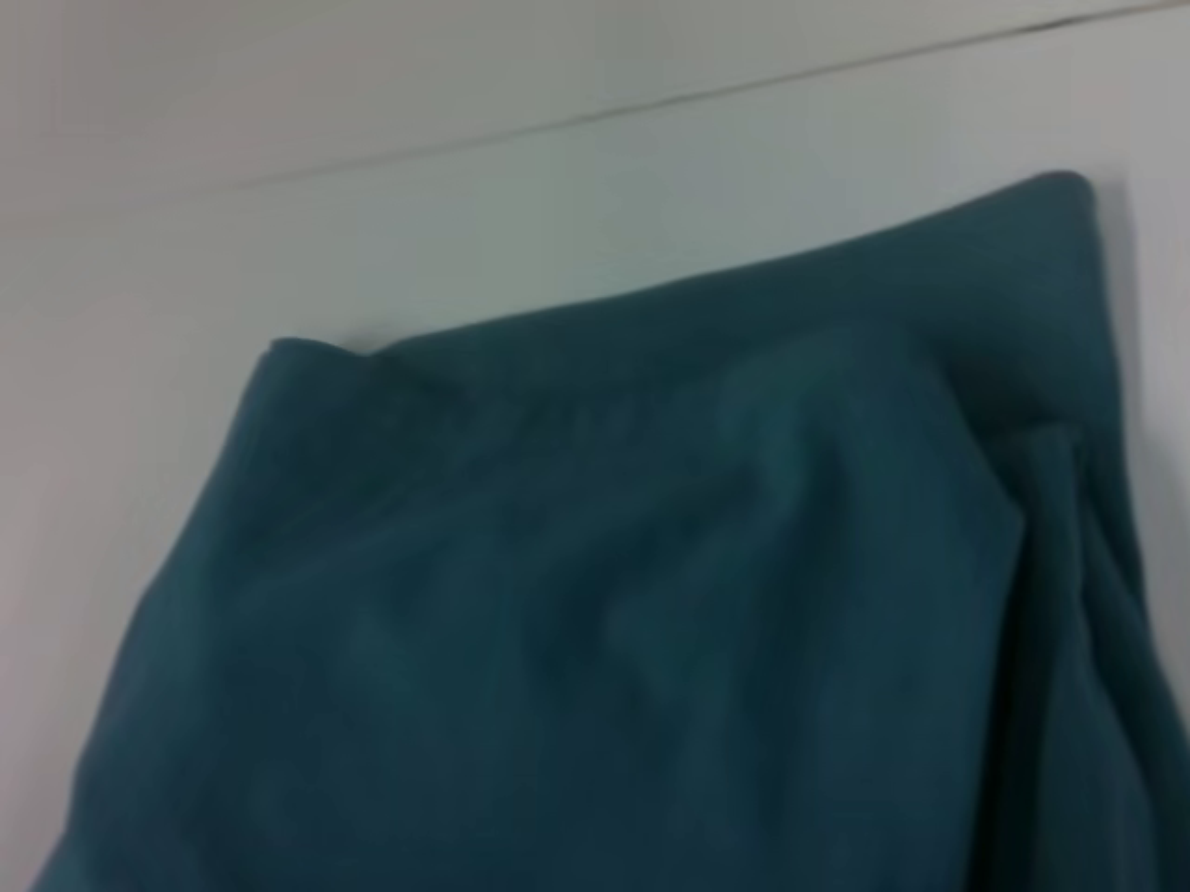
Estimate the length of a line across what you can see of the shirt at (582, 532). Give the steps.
True span ≈ 24.1 cm
Edges: (183, 532), (1135, 532)
Span in the image = 1135 − 183 = 952 px
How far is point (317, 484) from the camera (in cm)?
32.1
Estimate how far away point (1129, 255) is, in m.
0.265
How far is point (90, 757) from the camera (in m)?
0.275
